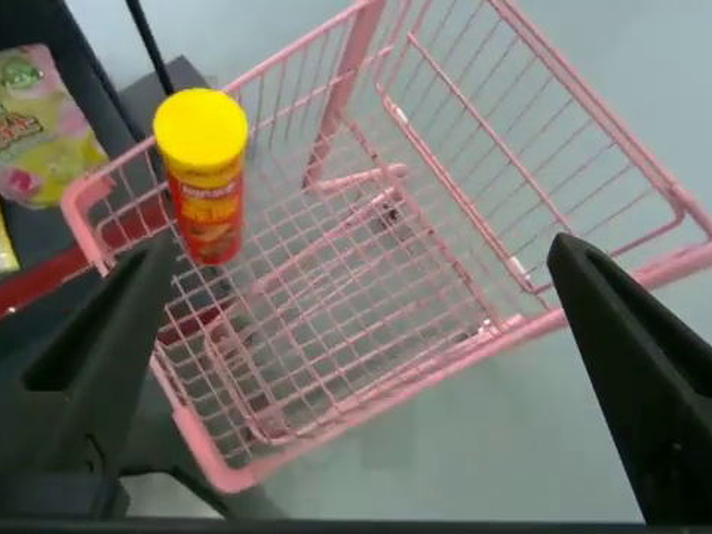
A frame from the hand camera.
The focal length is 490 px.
1. Guess how far point [30, 312] is from the lens. Answer in m.
0.96
2. Which of these is closer to the viewer: point [700, 88] or point [509, 472]?
point [509, 472]
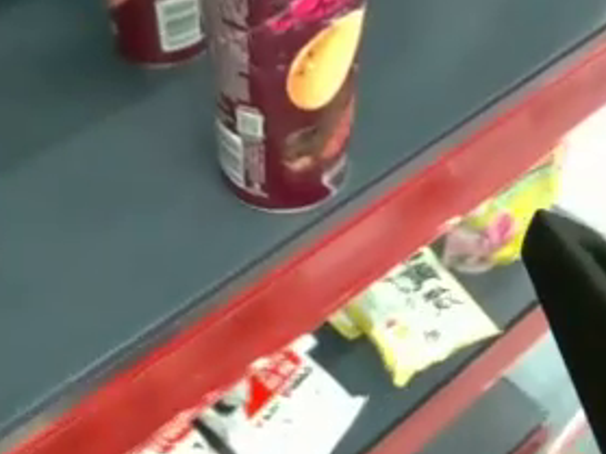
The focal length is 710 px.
3. Guess how far point [181, 109] is from the lens. Answer in m.
0.40
4. Which of these is closer to the viewer: point [418, 185] or point [263, 96]?
point [263, 96]
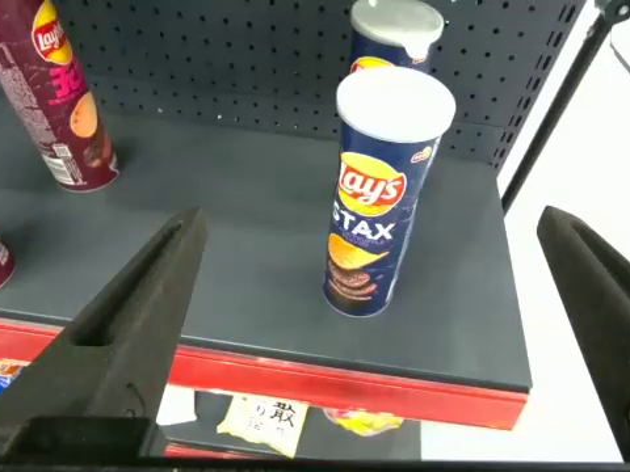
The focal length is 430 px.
5. Guess how far point [251, 181] is from the lens. Answer in m.
0.50
6. Which of these is closer to the viewer: point [104, 199] or point [439, 28]?
point [439, 28]
